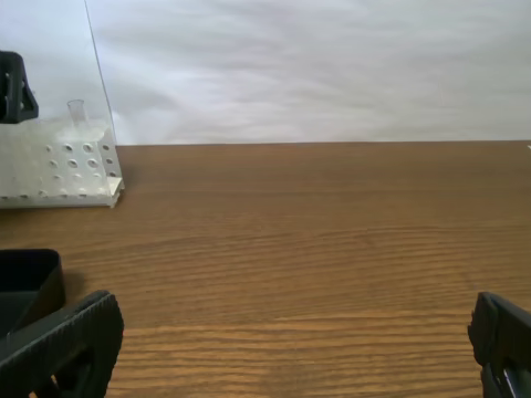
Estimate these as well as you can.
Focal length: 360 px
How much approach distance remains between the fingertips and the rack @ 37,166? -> Around 27.1 centimetres
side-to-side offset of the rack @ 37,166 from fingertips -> Left by 31.0 centimetres
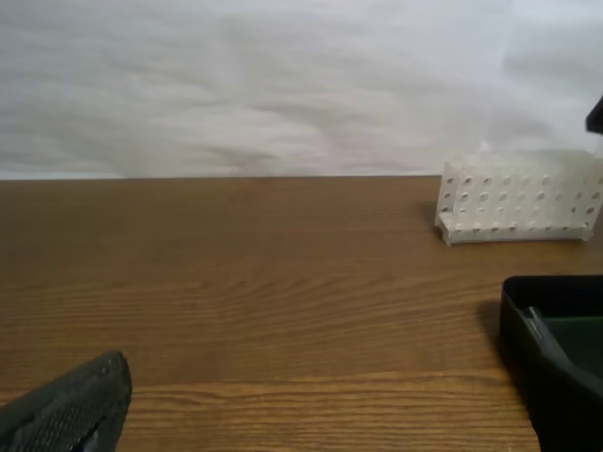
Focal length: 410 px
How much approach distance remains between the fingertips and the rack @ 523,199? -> Around 35.5 centimetres
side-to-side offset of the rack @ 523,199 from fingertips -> Right by 21.0 centimetres
